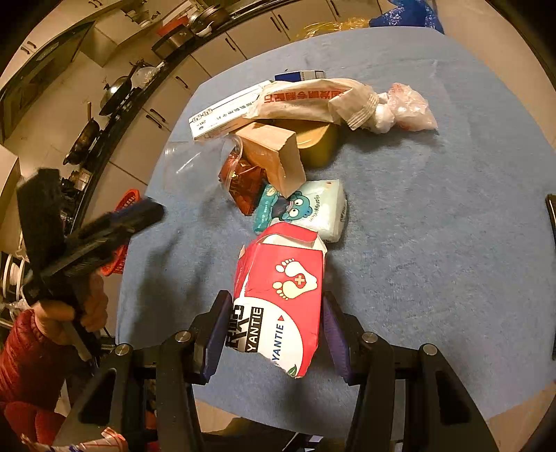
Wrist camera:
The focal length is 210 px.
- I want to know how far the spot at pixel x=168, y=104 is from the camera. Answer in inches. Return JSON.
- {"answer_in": 40.2}
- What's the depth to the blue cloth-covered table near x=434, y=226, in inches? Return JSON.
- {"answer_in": 5.3}
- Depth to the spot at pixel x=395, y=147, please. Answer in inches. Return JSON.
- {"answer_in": 6.8}
